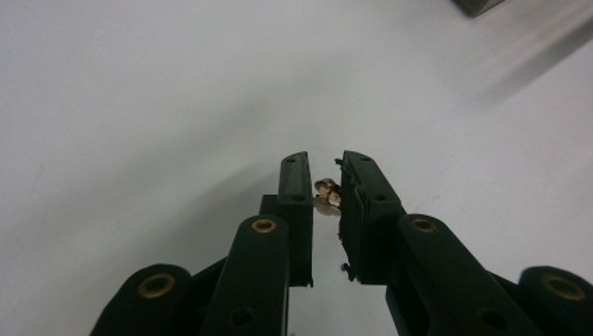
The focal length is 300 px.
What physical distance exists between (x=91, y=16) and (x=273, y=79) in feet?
0.373

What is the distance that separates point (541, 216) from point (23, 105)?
0.900 ft

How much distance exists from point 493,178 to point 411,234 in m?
0.118

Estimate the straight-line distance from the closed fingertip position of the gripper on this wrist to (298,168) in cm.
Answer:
2.3

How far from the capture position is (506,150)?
0.532 ft

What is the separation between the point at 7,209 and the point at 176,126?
0.284 feet

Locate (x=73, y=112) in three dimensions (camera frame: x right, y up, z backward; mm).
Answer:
(-117, 29, -158)

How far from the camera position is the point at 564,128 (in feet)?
0.550

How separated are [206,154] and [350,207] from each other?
3.67 inches

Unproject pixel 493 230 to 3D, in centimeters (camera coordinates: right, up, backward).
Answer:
(9.8, -3.1, -15.0)

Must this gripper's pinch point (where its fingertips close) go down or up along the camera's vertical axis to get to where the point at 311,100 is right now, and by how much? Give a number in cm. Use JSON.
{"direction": "up", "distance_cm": 4.5}

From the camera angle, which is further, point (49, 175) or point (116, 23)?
point (116, 23)

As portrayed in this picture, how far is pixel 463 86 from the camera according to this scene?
0.565 feet

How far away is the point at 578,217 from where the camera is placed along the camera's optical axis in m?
0.154

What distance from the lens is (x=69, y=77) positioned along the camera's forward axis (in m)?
0.164

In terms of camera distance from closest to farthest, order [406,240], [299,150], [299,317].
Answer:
1. [406,240]
2. [299,317]
3. [299,150]

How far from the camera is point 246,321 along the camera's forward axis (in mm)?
50

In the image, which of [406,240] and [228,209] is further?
[228,209]

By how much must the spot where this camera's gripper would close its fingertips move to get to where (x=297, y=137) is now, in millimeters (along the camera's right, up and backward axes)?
(-9, 23, -46)

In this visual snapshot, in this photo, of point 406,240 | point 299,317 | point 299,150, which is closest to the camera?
point 406,240

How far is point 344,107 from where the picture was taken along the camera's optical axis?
165 mm

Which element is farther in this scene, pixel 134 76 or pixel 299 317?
pixel 134 76

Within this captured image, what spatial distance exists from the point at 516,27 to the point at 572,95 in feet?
0.171

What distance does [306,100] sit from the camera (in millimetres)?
166

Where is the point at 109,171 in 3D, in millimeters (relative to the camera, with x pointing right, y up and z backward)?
(-93, -2, -150)

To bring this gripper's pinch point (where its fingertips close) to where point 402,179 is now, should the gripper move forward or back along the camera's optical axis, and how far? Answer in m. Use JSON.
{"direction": "forward", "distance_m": 0.042}

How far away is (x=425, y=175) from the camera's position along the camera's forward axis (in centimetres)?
15.6
